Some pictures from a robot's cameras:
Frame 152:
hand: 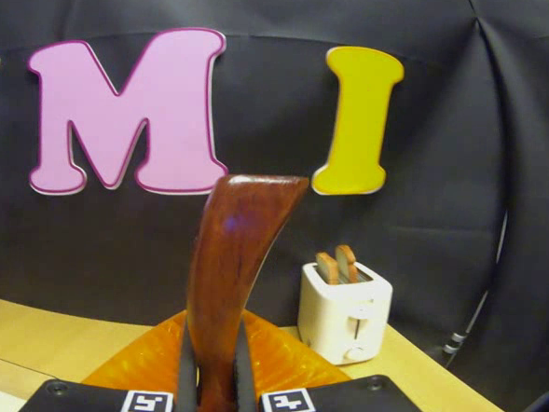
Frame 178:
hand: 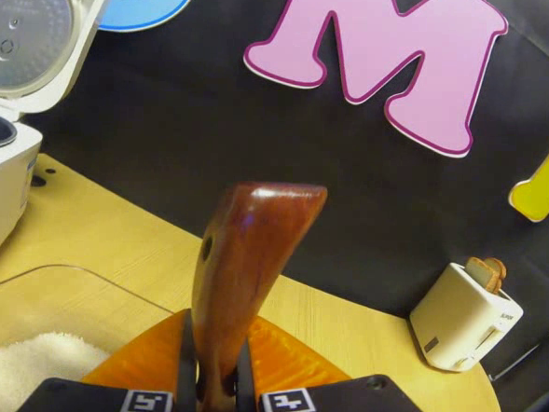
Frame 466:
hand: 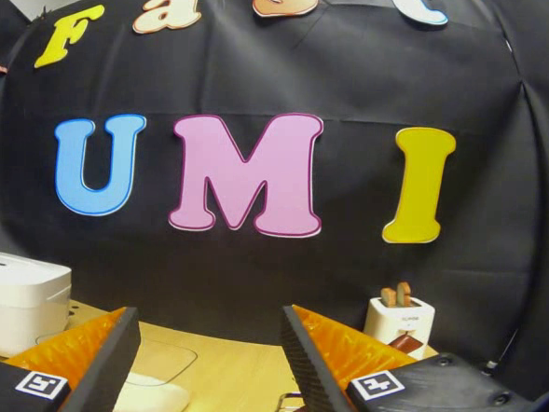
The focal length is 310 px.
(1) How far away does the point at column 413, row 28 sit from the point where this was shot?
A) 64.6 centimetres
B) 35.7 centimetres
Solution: A) 64.6 centimetres
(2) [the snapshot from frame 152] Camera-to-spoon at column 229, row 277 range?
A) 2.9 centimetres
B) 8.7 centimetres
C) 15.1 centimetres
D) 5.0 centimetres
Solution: B) 8.7 centimetres
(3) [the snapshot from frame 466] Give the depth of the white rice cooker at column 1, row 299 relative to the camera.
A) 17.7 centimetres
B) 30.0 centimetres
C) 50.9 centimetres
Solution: B) 30.0 centimetres
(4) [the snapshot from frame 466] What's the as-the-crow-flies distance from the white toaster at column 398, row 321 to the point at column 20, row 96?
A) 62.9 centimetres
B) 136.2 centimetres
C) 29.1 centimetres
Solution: B) 136.2 centimetres
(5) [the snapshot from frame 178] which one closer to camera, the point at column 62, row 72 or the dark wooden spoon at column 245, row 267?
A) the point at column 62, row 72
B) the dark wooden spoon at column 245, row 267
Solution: B) the dark wooden spoon at column 245, row 267
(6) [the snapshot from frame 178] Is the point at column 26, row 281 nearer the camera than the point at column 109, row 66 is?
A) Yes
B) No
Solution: A) Yes
